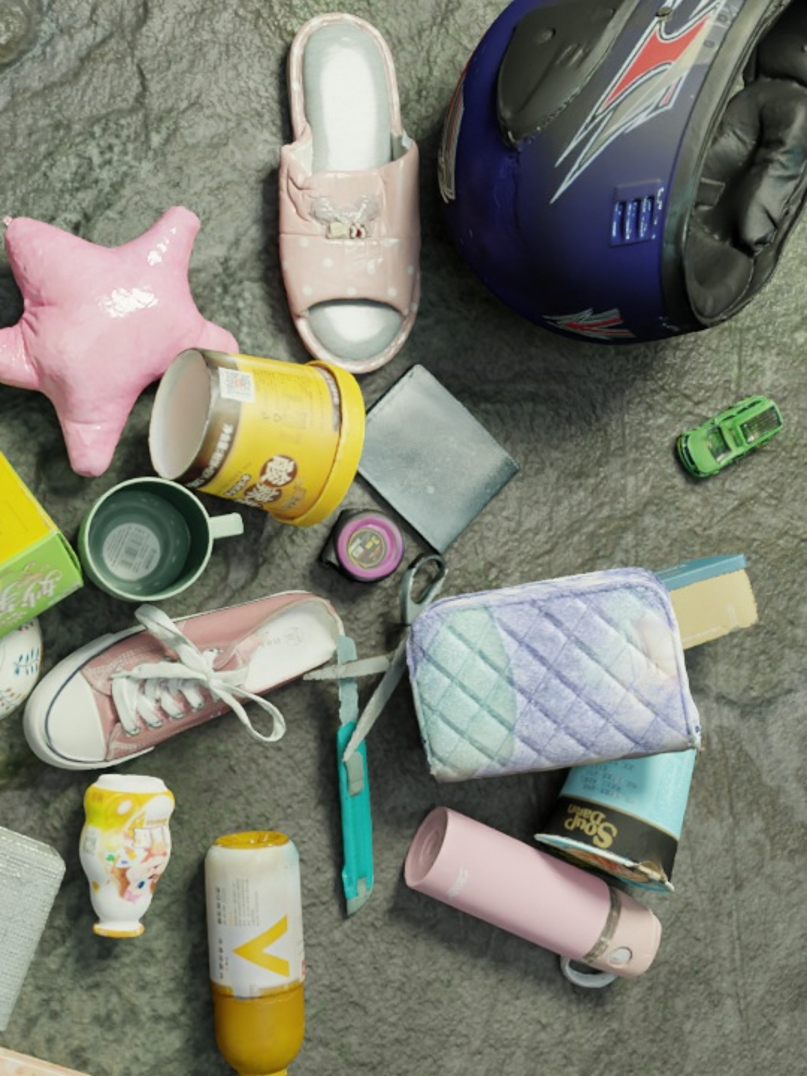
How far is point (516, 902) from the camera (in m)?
1.012
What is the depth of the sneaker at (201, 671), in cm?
96.6
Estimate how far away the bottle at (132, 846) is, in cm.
96.1
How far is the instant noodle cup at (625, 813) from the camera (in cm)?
104.9
